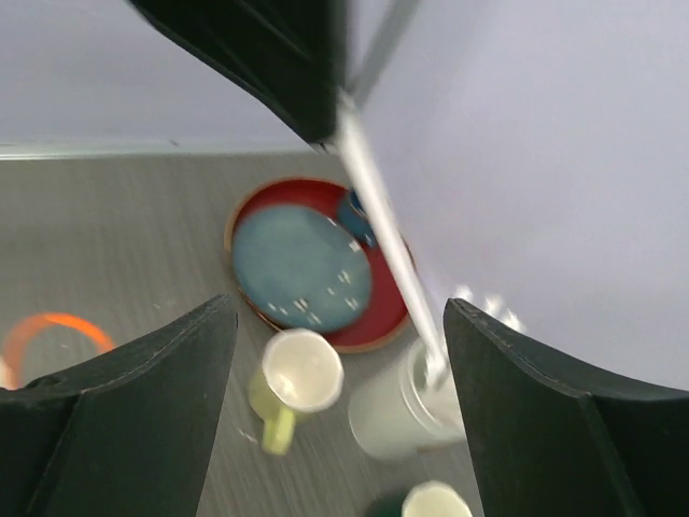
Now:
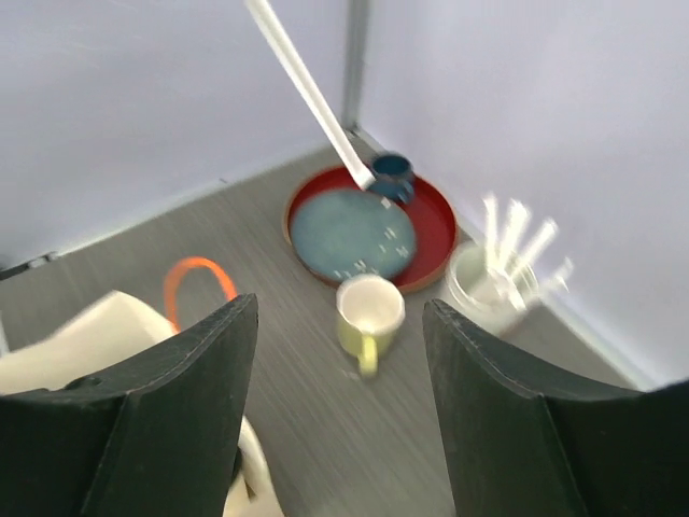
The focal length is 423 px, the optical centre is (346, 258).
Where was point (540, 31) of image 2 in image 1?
[587, 132]
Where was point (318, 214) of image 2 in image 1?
[272, 227]
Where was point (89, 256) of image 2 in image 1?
out of view
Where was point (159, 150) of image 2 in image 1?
[107, 80]
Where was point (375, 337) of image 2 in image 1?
[295, 412]
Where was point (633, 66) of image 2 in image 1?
[672, 211]
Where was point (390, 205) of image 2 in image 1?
[354, 245]
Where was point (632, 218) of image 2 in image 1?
[605, 360]
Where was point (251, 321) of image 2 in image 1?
on the gripper
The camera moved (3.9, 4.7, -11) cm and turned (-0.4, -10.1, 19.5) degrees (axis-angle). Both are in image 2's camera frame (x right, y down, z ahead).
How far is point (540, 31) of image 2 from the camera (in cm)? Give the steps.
Match in image 1: (587, 132)
Lens distortion: small
Without the rotation = (587, 132) rotated by (0.4, 10.1, -19.5) degrees = (630, 18)
Disparity in x = 630 - 540 = 90 px
Pixels from centre = 630 - 346 = 284 px
Depth = (focal length * move right - pixels from centre * move ahead) / disparity = (423 * 3.9 - 284 * (-11)) / 90 = (1649.7 - (-3124)) / 90 = 4773.7 / 90 = 53.0 cm
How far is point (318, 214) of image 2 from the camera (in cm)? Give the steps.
Match in image 1: (272, 227)
Lens distortion: small
Without the rotation = (272, 227) rotated by (0.4, 10.1, -19.5) degrees = (339, 238)
Disparity in y = 238 - 214 = 24 px
Pixels from centre = 238 - 258 = -20 px
Depth = (focal length * move down - pixels from centre * move ahead) / disparity = (423 * 4.7 - (-20) * (-11)) / 24 = (1988.1 - 220) / 24 = 1768.1 / 24 = 73.7 cm
